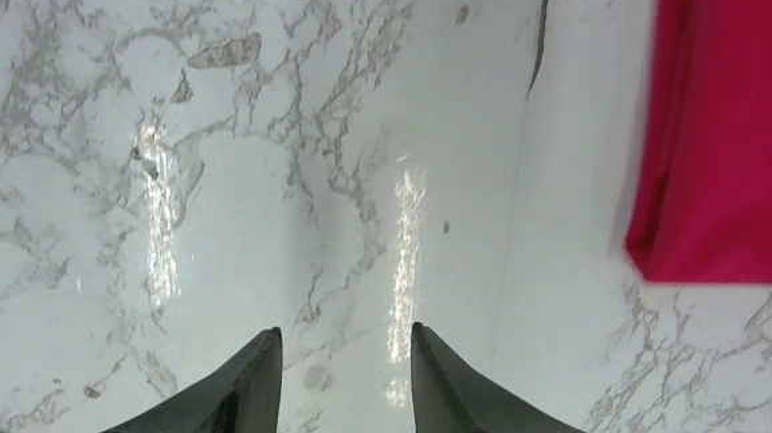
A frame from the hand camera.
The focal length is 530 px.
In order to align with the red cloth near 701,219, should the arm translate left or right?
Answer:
Pretty sure it's right.
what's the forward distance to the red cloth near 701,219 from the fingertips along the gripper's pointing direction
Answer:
6.1 cm.
